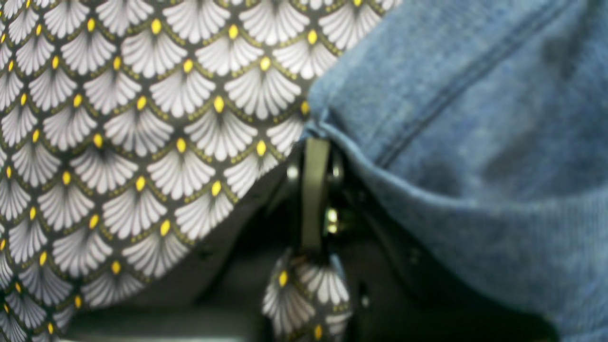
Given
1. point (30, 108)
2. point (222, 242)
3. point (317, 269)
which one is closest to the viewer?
point (222, 242)

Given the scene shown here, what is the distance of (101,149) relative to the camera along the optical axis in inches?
4.94

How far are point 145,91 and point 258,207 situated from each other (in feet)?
0.307

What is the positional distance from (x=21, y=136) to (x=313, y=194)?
0.511ft

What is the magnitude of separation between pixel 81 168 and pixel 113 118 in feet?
0.096

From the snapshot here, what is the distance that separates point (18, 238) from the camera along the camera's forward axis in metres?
0.129

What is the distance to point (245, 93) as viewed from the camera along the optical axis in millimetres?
120

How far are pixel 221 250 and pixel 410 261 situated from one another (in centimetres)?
4.6

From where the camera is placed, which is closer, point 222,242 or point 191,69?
point 222,242

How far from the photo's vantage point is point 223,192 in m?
0.120

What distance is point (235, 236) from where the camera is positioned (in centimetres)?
6.7

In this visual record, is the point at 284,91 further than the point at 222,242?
Yes

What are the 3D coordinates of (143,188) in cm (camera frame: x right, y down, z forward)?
(-8.0, 0.7, 12.3)

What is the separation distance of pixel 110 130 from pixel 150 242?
0.191ft

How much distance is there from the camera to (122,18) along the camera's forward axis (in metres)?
0.127

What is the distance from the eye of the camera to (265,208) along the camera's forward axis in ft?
0.256

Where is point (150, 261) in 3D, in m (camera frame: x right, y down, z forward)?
(-0.075, 0.042, 0.122)

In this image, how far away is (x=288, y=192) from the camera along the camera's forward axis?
0.089 metres

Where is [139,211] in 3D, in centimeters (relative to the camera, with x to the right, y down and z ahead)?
(-8.1, 1.8, 12.3)

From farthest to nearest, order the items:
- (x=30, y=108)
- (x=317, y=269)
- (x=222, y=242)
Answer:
(x=30, y=108) → (x=317, y=269) → (x=222, y=242)

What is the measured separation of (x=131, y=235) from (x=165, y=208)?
0.021m

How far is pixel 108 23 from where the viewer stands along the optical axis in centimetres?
12.7
